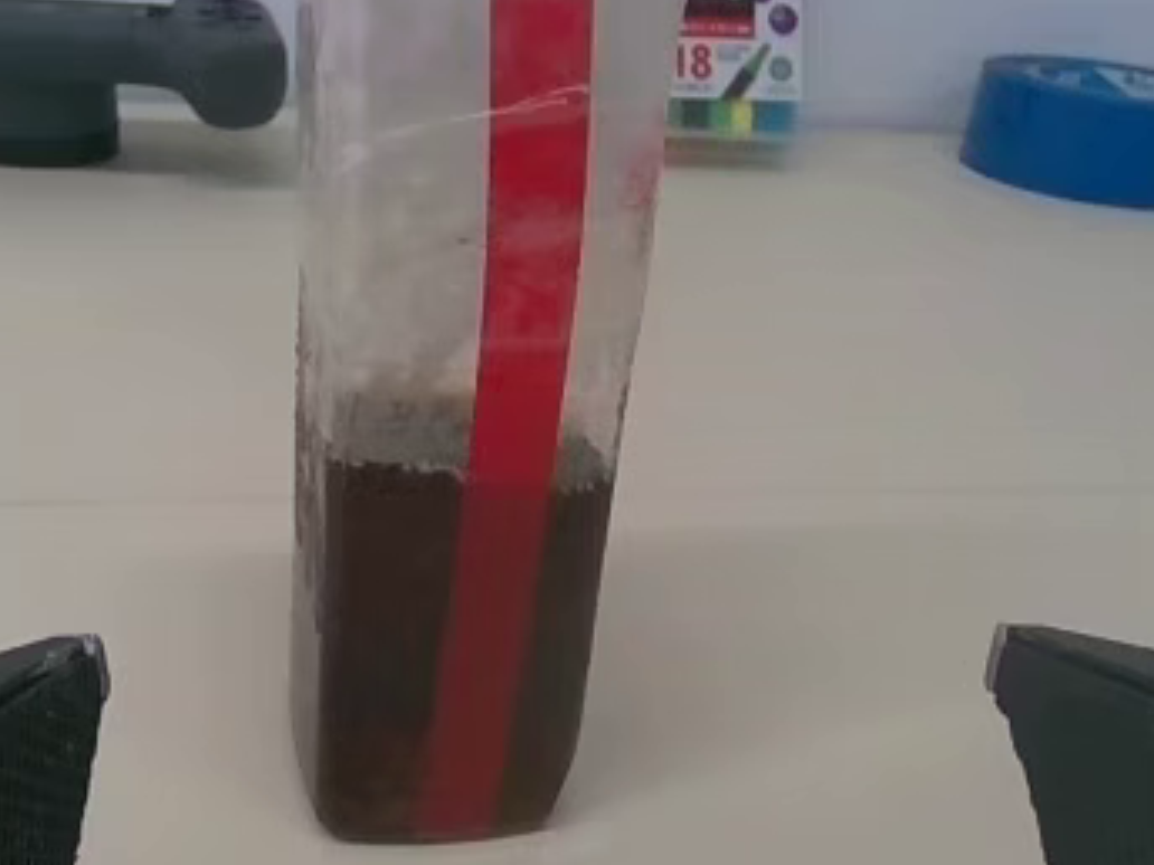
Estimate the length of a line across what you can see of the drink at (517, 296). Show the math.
True size: about 4.8 cm
Endpoints: (298, 291), (640, 299)
Size in pixels = sqrt((640 - 298)^2 + (299 - 291)^2) = 342 px
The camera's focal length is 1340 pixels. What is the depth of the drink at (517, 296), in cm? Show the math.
Depth = focal length * true size / size in pixels = 1340 * 4.8 / 342 = 18.8 cm
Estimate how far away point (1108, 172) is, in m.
0.595
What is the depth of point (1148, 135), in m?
0.585
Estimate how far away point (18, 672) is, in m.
0.090
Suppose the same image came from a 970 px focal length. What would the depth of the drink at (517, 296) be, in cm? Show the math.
Depth = focal length * true size / size in pixels = 970 * 4.8 / 342 = 13.6 cm
